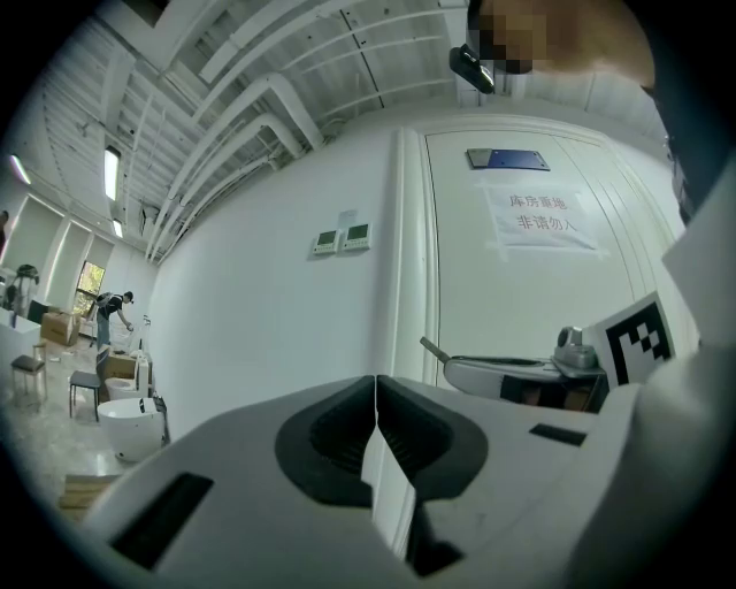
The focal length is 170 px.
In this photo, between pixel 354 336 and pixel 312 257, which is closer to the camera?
pixel 354 336

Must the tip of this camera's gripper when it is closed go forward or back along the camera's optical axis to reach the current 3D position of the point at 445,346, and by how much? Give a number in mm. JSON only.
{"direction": "forward", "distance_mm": 228}

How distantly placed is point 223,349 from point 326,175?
2.934 ft

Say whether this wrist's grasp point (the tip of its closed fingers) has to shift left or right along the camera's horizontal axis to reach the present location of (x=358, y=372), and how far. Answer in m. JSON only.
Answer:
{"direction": "left", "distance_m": 0.039}

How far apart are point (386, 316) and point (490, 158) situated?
0.618 m

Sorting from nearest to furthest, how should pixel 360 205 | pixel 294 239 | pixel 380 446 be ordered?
pixel 380 446, pixel 360 205, pixel 294 239

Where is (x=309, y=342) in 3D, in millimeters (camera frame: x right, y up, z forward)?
(-169, -134, 453)

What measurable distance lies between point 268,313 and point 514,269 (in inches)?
28.49

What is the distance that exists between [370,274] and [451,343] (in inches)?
9.99

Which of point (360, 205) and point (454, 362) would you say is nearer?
point (454, 362)

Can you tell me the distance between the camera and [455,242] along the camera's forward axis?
0.396m

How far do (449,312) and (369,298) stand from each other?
0.619 feet

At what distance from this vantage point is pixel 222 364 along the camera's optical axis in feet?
1.894

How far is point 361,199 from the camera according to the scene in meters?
0.548

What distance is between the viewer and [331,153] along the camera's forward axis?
75.0cm

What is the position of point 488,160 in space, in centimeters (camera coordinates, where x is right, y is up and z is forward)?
(38.1, 43.6, 42.1)

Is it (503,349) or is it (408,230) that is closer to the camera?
(503,349)

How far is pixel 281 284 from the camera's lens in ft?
1.844

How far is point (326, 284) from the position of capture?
0.491m

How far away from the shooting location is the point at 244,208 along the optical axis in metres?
0.945

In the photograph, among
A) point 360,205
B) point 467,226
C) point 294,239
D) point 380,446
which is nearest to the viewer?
point 380,446

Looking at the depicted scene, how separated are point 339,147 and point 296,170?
28.5 cm

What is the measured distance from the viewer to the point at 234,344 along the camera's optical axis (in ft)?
1.894

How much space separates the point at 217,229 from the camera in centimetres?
106.5

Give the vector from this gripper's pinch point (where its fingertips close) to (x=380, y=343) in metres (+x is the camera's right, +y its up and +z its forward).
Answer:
(0.011, -0.060, 0.273)

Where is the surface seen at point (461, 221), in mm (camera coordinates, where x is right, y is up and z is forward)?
(236, 188, 405)

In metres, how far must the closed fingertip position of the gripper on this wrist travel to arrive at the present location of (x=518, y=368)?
0.105
